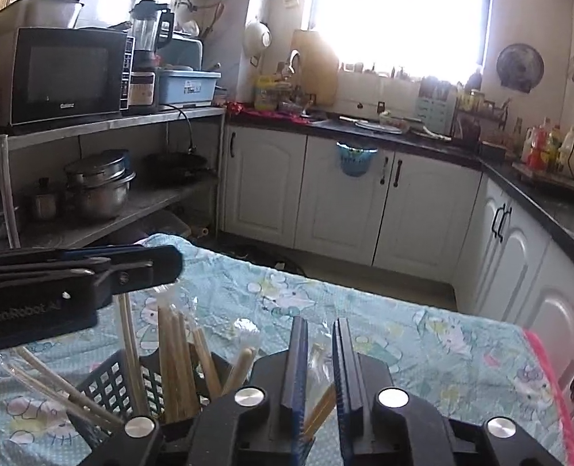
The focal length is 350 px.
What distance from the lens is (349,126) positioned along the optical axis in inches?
66.46

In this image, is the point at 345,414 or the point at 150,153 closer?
the point at 345,414

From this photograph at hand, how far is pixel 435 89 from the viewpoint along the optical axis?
1.805 metres

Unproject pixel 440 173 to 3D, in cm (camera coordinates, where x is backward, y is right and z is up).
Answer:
(-145.6, 68.1, 26.9)

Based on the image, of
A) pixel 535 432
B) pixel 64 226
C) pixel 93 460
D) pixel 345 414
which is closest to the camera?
pixel 93 460

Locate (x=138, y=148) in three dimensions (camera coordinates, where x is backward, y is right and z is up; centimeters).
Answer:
(-167.1, -76.7, 43.3)

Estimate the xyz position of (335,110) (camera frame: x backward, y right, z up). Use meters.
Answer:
(-2.055, 0.283, 0.750)

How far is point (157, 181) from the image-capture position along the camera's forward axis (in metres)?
1.573

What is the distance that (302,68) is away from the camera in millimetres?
1959

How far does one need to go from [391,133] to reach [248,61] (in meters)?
0.968

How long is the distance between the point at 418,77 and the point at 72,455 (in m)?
2.195

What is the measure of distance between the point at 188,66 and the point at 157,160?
49.2cm

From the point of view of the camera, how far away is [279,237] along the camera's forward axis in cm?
184.7

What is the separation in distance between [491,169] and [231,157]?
1224 millimetres

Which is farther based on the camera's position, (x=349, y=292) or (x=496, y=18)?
(x=496, y=18)

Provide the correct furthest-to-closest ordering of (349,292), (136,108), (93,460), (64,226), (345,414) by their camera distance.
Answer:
(136,108) → (64,226) → (349,292) → (345,414) → (93,460)

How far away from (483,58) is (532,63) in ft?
0.996

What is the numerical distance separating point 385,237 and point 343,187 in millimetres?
313

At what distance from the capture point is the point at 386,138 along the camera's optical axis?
1514 millimetres

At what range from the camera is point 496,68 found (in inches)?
64.09

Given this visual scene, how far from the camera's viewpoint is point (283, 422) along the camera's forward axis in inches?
2.75

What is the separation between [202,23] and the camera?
67.34 inches
